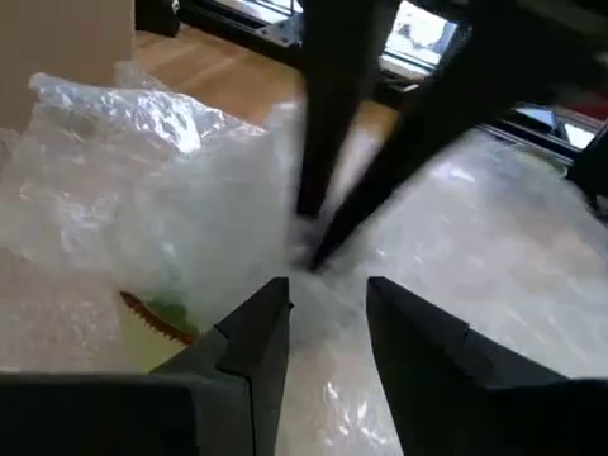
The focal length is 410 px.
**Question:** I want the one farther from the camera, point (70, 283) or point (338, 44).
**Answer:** It's point (70, 283).

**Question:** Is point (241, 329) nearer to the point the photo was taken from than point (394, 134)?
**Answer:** Yes

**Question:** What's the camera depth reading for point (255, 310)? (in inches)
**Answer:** 3.4 inches.

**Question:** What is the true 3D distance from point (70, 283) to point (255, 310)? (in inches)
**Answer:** About 7.6 inches, straight-line.

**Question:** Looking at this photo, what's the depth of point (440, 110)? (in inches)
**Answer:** Approximately 3.7 inches.

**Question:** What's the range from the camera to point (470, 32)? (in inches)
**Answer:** Its depth is about 3.6 inches.

